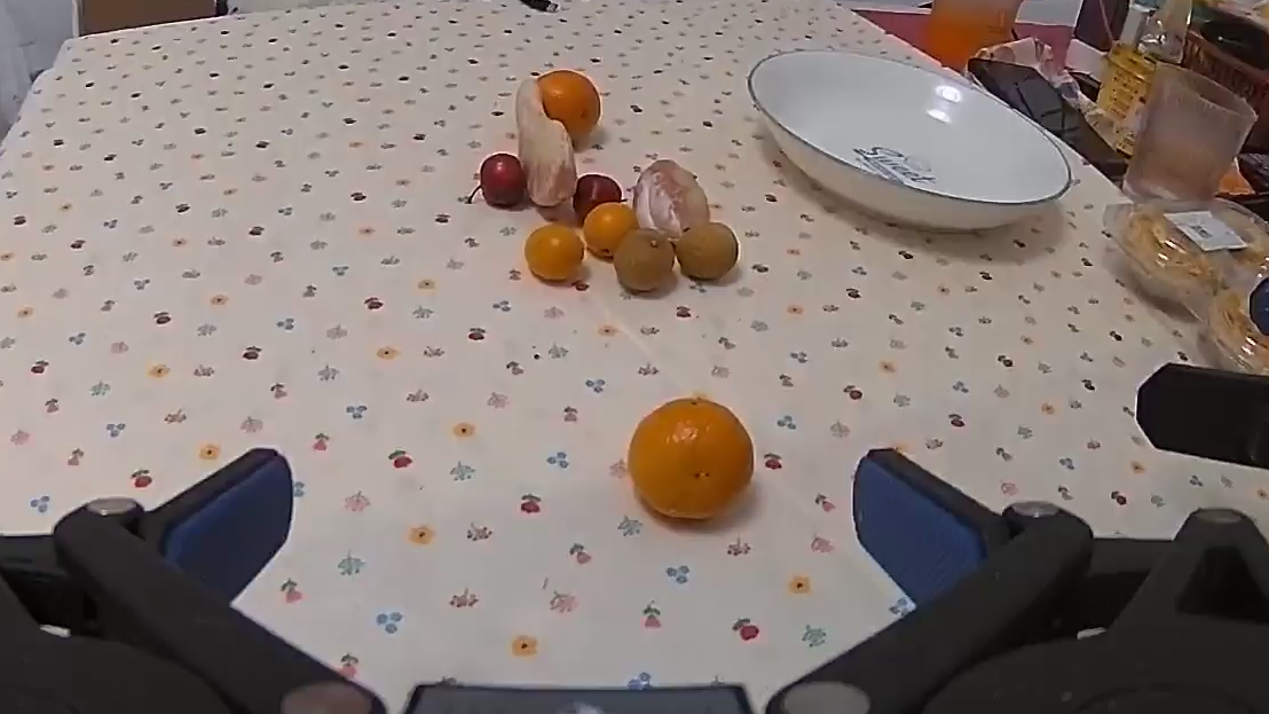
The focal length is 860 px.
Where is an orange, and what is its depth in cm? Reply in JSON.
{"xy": [690, 448], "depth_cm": 25.9}
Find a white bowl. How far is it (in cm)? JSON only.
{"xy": [906, 143], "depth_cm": 53.2}
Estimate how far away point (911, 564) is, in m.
0.121
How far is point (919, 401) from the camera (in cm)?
33.2
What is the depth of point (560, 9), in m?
0.699
